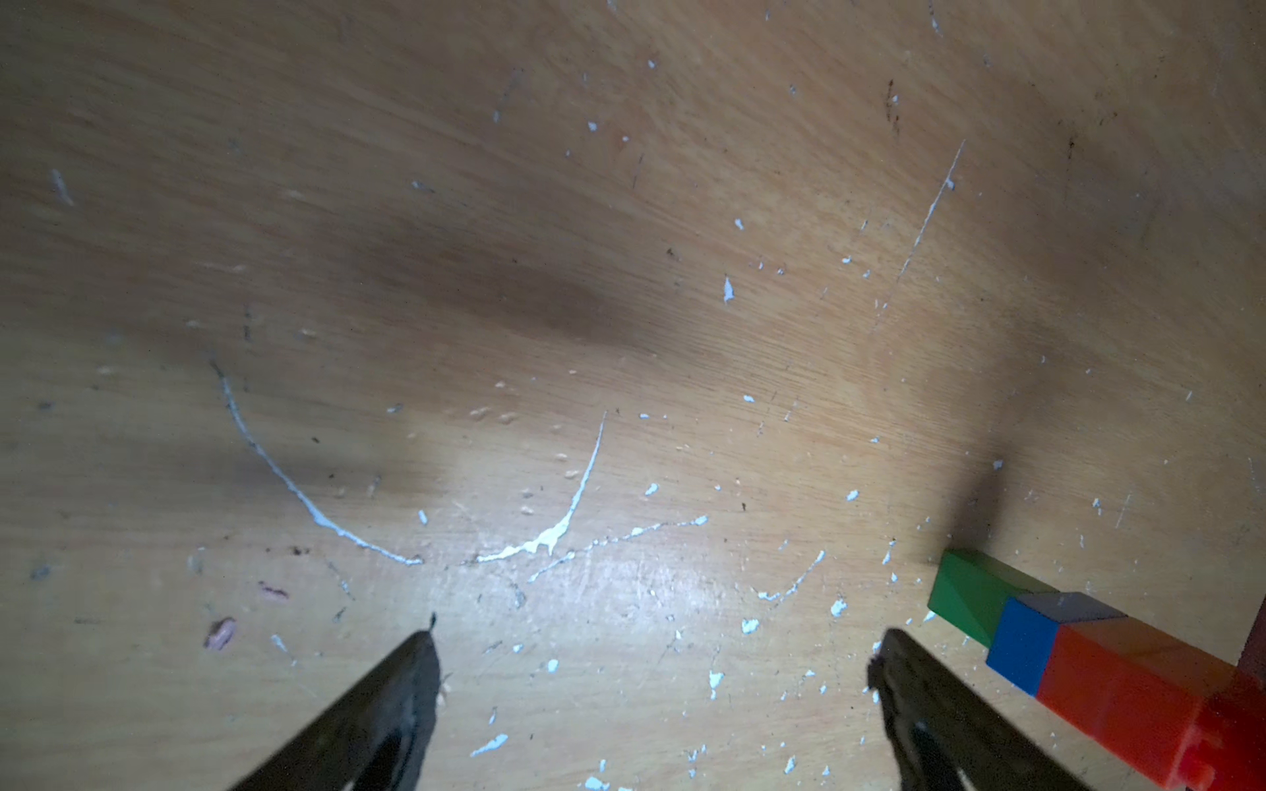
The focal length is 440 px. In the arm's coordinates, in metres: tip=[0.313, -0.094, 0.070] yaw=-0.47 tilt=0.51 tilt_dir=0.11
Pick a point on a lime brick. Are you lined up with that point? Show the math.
Lime brick: pixel (973, 586)
Where the gripper would land: (570, 525)
Error right in the image ≈ 0.194 m
Error up in the image ≈ -0.060 m
Image right, in the arm's axes = (cos(yaw), sin(yaw)) = (cos(-0.47), sin(-0.47)) = (0.892, -0.453)
Image up, in the arm's axes = (-sin(yaw), cos(yaw)) = (0.453, 0.892)
Move = error right × image right + error up × image up = 0.194 × (0.892, -0.453) + (-0.060) × (0.453, 0.892) = (0.146, -0.141) m
New position = tip + move = (0.313, -0.094) + (0.146, -0.141) = (0.459, -0.235) m
Length of the move = √(0.146² + (-0.141)²) = 0.203 m
Lined up (within 0.02 m)? 0.203 ≥ 0.02, so no
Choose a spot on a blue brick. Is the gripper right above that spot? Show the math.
Blue brick: pixel (1035, 614)
Where the gripper would land: (570, 525)
Error right in the image ≈ 0.180 m
Error up in the image ≈ -0.051 m
Image right, in the arm's axes = (cos(yaw), sin(yaw)) = (cos(-0.47), sin(-0.47)) = (0.892, -0.453)
Image up, in the arm's axes = (-sin(yaw), cos(yaw)) = (0.453, 0.892)
Move = error right × image right + error up × image up = 0.180 × (0.892, -0.453) + (-0.051) × (0.453, 0.892) = (0.137, -0.127) m
New position = tip + move = (0.313, -0.094) + (0.137, -0.127) = (0.450, -0.221) m
Length of the move = √(0.137² + (-0.127)²) = 0.187 m
Lined up (within 0.02 m)? 0.187 ≥ 0.02, so no
